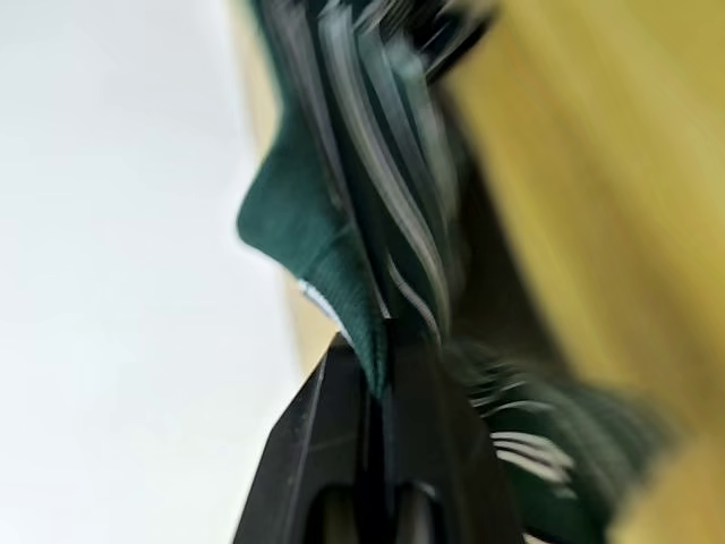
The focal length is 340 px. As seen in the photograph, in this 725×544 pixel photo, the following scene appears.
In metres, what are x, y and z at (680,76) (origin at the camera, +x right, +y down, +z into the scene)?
(0.137, -0.095, 0.147)

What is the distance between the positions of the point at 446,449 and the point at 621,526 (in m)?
0.145

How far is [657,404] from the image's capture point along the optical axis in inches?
5.82

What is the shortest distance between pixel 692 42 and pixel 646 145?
4.3cm

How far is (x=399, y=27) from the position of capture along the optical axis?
0.622 feet

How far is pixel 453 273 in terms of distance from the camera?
0.165 m

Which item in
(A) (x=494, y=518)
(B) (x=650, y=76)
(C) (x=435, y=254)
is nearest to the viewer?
(A) (x=494, y=518)

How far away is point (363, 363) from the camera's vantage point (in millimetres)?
67

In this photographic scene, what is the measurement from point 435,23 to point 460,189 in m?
0.096

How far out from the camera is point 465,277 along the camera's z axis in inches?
7.32

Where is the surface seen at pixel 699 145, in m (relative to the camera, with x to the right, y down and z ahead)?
(0.142, -0.063, 0.144)

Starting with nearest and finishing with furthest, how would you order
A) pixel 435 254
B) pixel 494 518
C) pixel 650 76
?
1. pixel 494 518
2. pixel 435 254
3. pixel 650 76

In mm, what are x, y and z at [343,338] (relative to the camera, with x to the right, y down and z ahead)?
(-5, 9, 72)

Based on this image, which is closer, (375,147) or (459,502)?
(459,502)

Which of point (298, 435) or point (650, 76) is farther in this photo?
point (650, 76)

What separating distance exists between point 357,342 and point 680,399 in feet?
0.545

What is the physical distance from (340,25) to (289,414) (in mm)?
163

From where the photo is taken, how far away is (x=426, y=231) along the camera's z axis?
0.122 m

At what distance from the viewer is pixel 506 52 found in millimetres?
209

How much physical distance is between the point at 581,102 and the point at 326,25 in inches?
5.51

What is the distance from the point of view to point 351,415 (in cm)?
6.0

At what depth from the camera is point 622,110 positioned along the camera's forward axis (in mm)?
170
